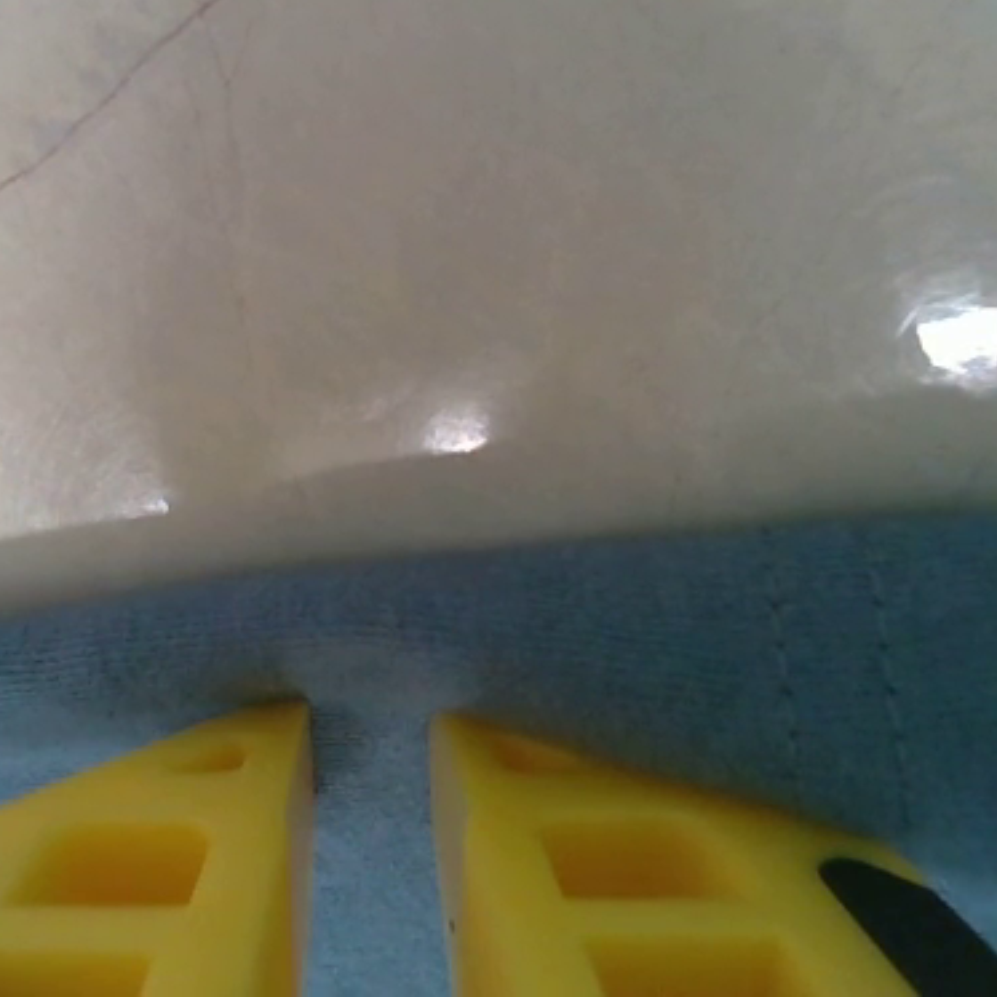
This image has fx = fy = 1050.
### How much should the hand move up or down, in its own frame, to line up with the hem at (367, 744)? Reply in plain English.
Approximately 0.3 inches up.

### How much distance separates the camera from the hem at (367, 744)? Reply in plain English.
That's 3.3 inches.

